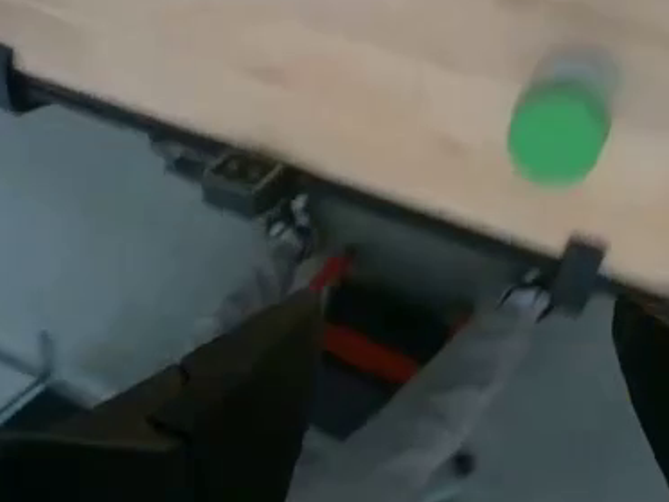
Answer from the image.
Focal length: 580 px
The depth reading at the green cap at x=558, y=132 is 11 in.
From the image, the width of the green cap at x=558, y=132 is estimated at 2 in.
